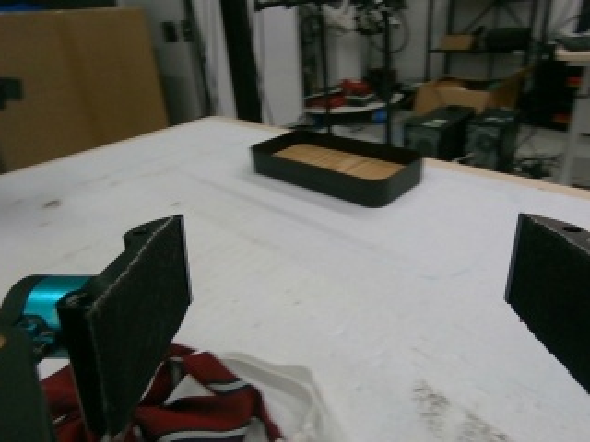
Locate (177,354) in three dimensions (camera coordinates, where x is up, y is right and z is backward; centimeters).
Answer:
(-7.6, -6.7, -23.0)

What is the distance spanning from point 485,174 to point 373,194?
0.498ft

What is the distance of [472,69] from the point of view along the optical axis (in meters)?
3.205

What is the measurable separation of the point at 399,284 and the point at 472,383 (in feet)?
0.297

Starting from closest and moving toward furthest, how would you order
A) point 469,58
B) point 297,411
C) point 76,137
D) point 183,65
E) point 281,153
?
point 297,411, point 281,153, point 76,137, point 183,65, point 469,58

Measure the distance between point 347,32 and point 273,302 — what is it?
314.5 centimetres

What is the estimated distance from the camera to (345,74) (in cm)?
329.6

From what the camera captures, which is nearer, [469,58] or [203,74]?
[203,74]

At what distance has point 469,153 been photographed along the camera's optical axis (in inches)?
70.07

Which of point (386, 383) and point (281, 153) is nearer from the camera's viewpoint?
point (386, 383)

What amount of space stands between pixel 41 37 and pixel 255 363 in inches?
76.36

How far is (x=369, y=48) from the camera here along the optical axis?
353.8cm

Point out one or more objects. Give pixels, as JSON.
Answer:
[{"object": "bow tie", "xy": [194, 407]}]

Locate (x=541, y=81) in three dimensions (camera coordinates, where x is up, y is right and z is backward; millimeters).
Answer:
(907, 1605, -2550)

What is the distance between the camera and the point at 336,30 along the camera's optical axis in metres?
2.994

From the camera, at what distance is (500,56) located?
3.016 meters

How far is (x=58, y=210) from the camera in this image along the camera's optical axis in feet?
1.496

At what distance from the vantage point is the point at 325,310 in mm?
268
